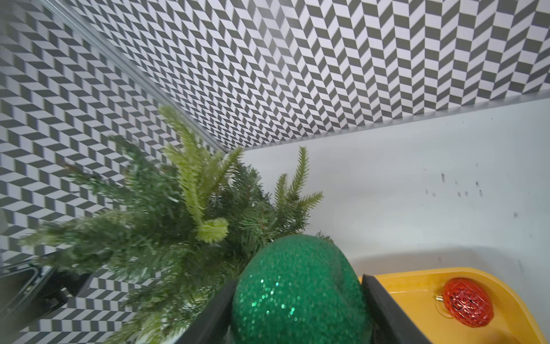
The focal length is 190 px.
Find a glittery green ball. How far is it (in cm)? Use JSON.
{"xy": [298, 301], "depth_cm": 6.7}
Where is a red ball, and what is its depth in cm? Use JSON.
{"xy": [468, 305], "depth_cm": 26.2}
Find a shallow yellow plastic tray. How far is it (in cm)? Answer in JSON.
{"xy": [413, 288], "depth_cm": 31.6}
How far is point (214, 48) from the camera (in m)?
0.501
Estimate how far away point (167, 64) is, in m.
0.596
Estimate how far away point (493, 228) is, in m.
0.319
